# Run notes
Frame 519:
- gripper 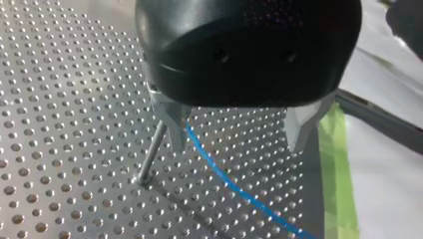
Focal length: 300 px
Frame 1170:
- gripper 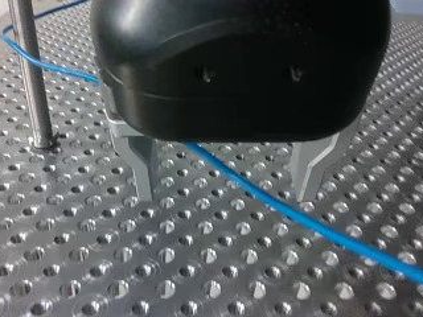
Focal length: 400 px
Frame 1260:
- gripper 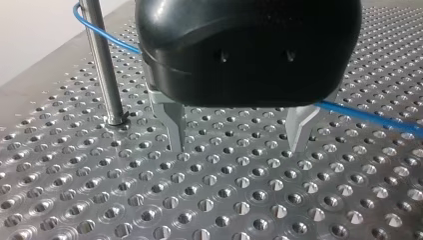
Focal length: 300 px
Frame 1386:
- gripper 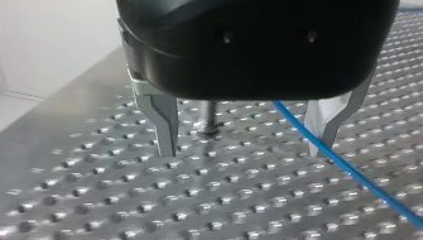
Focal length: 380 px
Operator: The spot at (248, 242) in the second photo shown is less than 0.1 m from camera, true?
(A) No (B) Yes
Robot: (A)
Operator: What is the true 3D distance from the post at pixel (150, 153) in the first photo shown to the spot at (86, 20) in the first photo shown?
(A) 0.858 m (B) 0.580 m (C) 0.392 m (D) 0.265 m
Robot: (D)
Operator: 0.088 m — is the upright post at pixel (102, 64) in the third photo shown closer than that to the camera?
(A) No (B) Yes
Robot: (A)
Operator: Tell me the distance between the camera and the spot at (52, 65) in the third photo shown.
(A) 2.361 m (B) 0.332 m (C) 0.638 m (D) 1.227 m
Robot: (B)
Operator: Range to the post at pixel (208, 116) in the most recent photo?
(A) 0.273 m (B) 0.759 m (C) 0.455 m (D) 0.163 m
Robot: (A)
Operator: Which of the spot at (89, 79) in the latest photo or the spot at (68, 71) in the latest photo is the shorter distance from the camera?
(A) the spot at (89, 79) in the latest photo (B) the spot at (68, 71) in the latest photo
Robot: (A)
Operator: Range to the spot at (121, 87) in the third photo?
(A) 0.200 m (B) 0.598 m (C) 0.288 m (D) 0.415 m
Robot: (C)
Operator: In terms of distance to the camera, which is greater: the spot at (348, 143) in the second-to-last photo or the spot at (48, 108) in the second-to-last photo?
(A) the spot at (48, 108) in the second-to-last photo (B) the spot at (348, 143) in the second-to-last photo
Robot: (A)
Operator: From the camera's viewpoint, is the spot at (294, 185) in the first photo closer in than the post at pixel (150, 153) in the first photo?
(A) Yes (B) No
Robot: (B)
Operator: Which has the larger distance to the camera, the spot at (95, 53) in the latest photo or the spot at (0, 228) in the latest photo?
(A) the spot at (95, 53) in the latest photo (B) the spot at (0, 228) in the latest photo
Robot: (A)
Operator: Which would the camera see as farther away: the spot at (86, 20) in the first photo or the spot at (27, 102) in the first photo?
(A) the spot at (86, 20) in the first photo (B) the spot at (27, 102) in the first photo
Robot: (A)
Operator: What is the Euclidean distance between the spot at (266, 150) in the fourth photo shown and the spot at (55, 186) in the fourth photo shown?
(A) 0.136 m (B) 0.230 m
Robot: (A)
